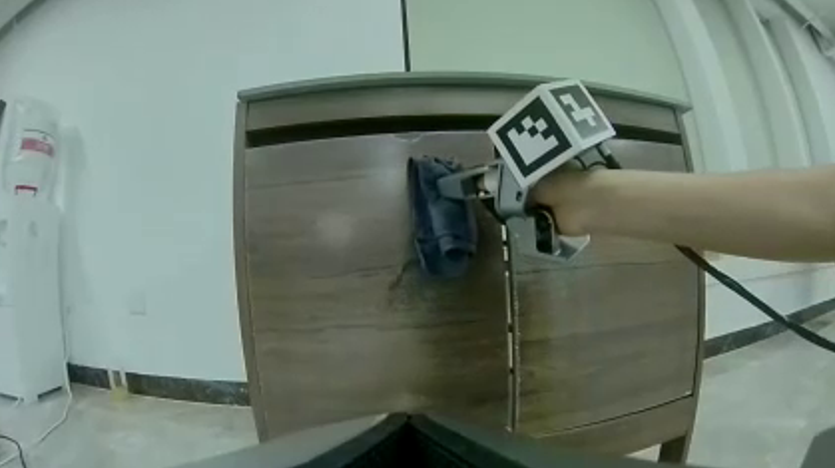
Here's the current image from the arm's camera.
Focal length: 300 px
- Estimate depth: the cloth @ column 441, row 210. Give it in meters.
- 0.369 meters
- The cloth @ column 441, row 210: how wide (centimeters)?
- 7.9 centimeters
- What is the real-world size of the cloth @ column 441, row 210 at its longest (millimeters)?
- 150 millimeters
